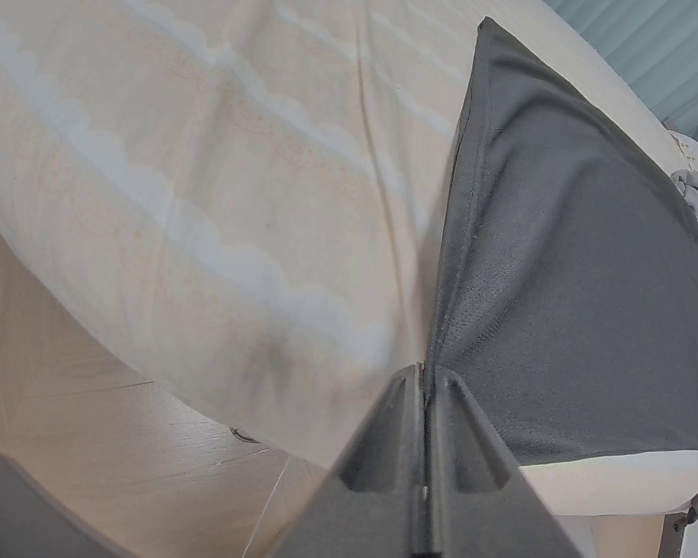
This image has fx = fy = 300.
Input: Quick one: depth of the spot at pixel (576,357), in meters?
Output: Around 0.150 meters
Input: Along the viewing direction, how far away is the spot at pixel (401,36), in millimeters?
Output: Around 194 millimeters
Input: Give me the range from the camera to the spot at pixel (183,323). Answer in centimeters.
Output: Around 10.8 centimeters
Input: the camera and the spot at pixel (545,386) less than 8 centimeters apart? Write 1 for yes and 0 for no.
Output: 0
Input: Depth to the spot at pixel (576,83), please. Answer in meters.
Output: Around 0.346 meters
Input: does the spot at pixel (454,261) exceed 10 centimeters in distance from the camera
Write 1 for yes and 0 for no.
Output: 1
